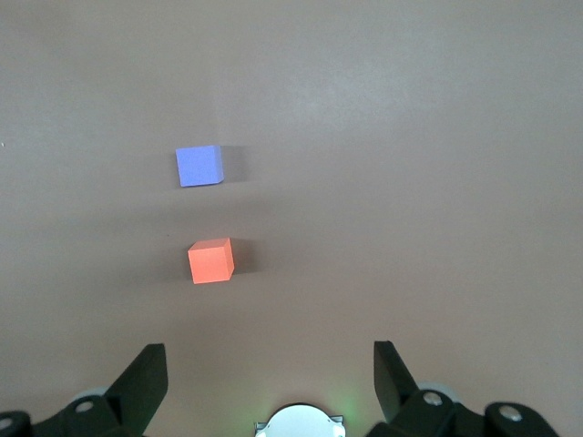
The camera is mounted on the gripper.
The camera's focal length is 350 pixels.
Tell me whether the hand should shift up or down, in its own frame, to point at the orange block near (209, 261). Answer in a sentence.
For pointing at the orange block near (209, 261), the required vertical shift in the gripper's frame is down.
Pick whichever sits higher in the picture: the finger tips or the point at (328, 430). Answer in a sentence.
In the picture, the finger tips appear higher than the point at (328, 430).
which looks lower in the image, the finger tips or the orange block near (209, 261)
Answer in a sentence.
In the image, the finger tips appear lower than the orange block near (209, 261).
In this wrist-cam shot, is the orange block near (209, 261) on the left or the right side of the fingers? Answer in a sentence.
Relative to my fingers, the orange block near (209, 261) is on my left.
